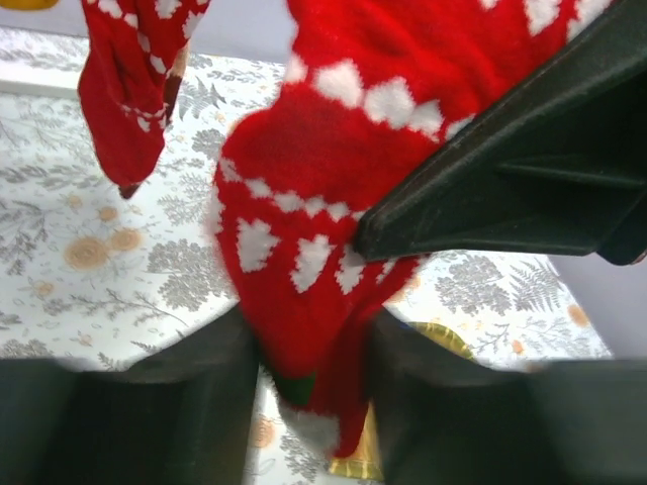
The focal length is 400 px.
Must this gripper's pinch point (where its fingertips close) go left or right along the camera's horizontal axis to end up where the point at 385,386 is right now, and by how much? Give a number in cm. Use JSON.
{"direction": "right", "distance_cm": 1.7}

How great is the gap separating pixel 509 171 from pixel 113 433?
0.094 m

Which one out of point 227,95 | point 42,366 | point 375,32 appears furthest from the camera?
point 227,95

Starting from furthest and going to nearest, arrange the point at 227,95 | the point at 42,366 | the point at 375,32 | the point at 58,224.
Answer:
the point at 227,95
the point at 58,224
the point at 375,32
the point at 42,366

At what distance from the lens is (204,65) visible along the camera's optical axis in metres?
0.645

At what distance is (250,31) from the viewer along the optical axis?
2.217 feet

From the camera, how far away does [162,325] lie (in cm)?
40.2

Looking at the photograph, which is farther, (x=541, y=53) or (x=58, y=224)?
(x=58, y=224)

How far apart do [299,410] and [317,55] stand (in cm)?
9.7

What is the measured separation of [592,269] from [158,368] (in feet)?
2.631

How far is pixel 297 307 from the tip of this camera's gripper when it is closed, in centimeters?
5.2

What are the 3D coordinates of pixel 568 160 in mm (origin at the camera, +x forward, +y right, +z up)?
(102, 66, 22)

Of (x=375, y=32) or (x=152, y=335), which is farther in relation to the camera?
(x=152, y=335)

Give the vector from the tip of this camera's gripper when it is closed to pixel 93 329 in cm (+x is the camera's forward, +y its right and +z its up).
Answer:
(22.6, -21.1, -6.2)

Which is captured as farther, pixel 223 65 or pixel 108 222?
pixel 223 65

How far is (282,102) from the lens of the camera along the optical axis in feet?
0.252

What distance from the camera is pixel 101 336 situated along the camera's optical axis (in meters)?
0.375

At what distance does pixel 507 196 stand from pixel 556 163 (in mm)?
14

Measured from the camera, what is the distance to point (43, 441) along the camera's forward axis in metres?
0.037

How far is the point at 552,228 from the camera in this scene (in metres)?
0.115

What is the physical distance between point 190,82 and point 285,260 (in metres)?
0.607

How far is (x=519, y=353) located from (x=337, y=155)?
1.928 feet

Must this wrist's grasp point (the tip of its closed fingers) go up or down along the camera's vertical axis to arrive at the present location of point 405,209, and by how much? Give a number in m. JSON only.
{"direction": "up", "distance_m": 0.026}

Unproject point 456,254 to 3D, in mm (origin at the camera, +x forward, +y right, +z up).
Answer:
(626, 223, -13)

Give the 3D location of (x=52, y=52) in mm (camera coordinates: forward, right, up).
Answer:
(540, -363, 268)

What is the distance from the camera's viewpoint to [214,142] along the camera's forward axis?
1.840ft

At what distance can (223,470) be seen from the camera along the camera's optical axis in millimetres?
87
